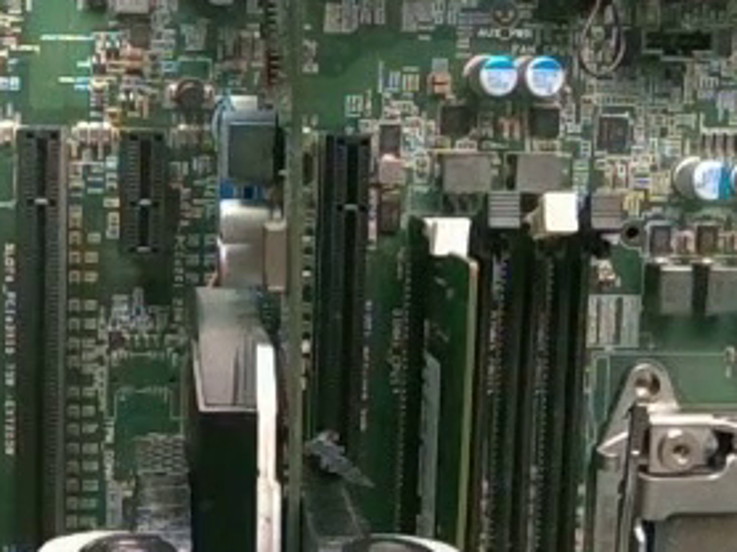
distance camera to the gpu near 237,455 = 5.2 inches
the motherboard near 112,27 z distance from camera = 8.0 inches
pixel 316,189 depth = 8.4 inches
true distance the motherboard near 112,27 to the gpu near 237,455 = 4.3 inches
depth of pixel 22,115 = 8.0 inches
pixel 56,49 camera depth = 8.0 inches
